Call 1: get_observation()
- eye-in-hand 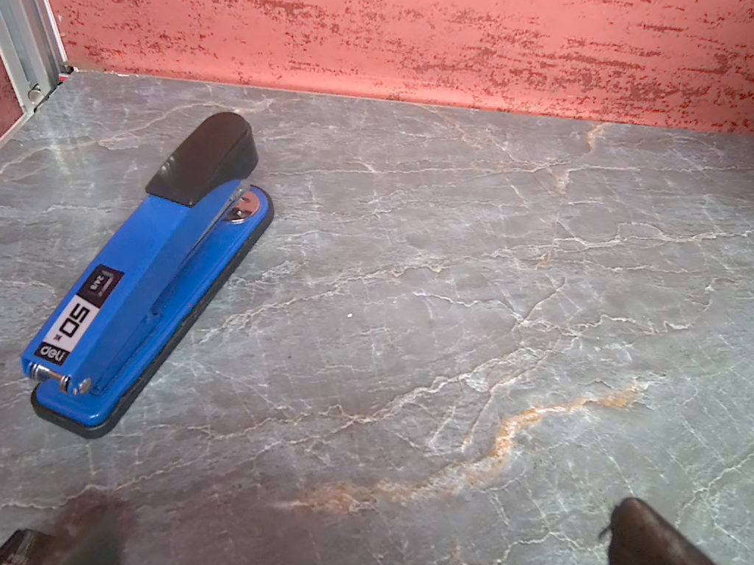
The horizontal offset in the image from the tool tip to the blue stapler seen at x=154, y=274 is 9.0 cm left.
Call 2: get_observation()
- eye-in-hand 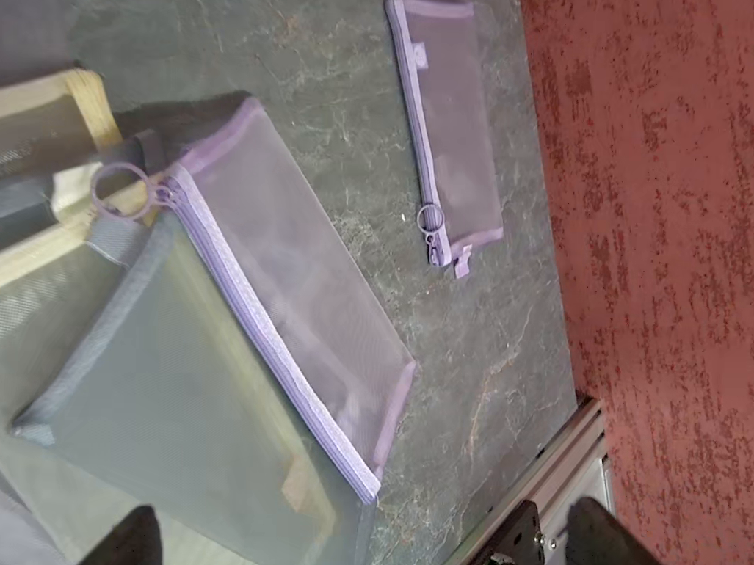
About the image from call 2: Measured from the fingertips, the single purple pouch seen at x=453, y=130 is 39.3 cm away.
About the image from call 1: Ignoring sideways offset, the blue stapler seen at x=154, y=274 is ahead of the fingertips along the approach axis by 12.0 cm.
